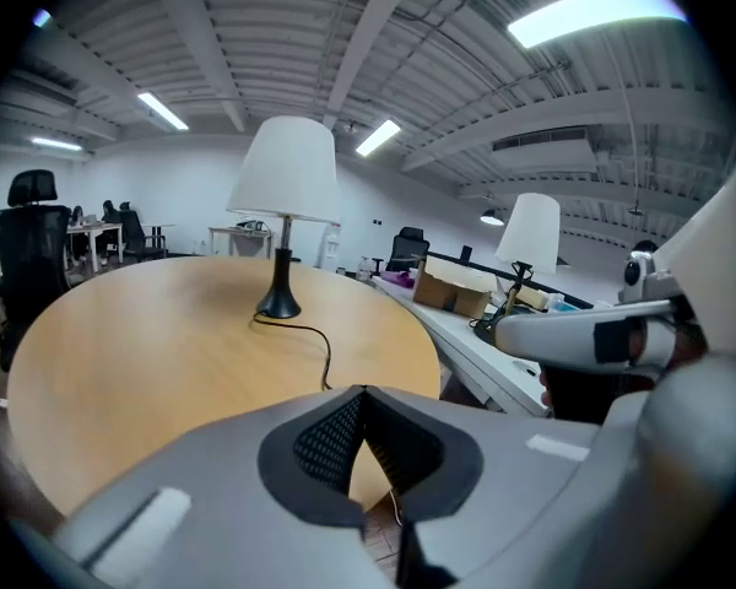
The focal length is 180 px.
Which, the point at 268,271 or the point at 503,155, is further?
the point at 503,155

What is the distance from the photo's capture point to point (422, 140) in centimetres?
274.8

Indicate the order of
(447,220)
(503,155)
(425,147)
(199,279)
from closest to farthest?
(199,279), (503,155), (425,147), (447,220)

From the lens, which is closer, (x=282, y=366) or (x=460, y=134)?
(x=282, y=366)

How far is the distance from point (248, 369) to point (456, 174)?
5182mm

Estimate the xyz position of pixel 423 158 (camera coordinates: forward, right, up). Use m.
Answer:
(2.987, 1.086, 2.579)

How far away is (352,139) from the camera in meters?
3.185

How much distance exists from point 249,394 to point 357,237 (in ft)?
13.558

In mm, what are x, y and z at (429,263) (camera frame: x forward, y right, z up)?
(559, 194, 98)

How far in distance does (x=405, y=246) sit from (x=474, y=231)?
3882 millimetres

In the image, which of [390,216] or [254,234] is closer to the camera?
[254,234]

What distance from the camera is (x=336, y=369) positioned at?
0.255m

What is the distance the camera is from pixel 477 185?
3838mm

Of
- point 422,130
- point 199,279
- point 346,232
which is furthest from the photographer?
point 346,232

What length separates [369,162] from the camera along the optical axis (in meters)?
3.499

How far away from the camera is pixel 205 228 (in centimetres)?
283.5

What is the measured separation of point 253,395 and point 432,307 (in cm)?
56.7

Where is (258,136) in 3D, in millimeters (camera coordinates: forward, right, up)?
(218, -178, 261)

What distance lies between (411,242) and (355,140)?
278.8 cm

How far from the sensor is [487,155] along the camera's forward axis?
2.516 metres

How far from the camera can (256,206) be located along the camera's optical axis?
222 mm

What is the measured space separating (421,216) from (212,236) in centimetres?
443.4

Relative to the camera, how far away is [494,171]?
2959 mm
